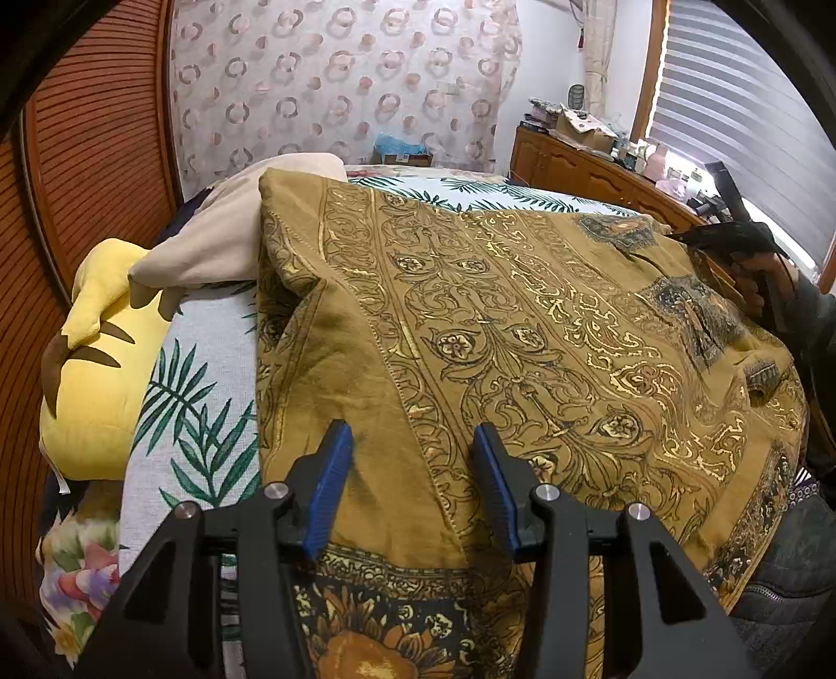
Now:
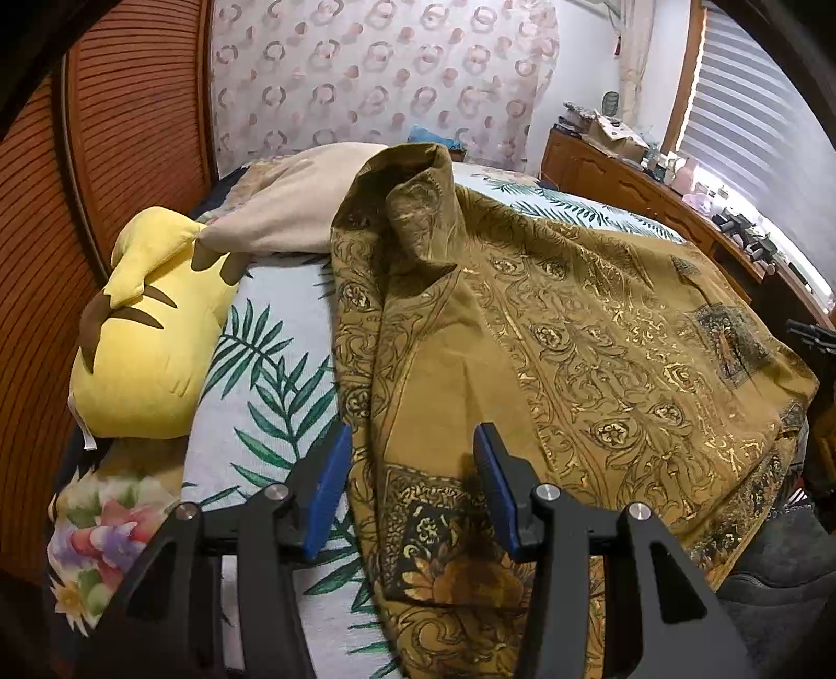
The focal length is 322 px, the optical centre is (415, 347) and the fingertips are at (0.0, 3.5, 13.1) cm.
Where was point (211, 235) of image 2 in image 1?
[142, 271]
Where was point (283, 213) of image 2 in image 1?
[211, 239]
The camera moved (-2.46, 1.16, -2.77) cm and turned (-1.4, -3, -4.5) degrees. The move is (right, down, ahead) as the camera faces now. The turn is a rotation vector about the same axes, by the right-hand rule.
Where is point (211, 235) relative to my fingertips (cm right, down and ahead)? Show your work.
In image 1: (142, 271)
Lens distortion: too large to triangulate
Depth by eye ≈ 19.2 cm
Right of the camera ≈ -15.1 cm
Down from the camera ≈ -8.2 cm
Offset = (right, down, depth) − fingertips = (-15.1, -8.2, 19.2) − (0.0, 3.5, 13.1) = (-15.1, -11.7, 6.1) cm
Between the fingers? no
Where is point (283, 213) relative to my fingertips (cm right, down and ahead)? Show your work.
In image 1: (211, 239)
Lens distortion: too large to triangulate
Depth by eye ≈ 20.6 cm
Right of the camera ≈ -9.7 cm
Down from the camera ≈ -9.8 cm
Offset = (right, down, depth) − fingertips = (-9.7, -9.8, 20.6) − (0.0, 3.5, 13.1) = (-9.7, -13.3, 7.5) cm
Between the fingers? no
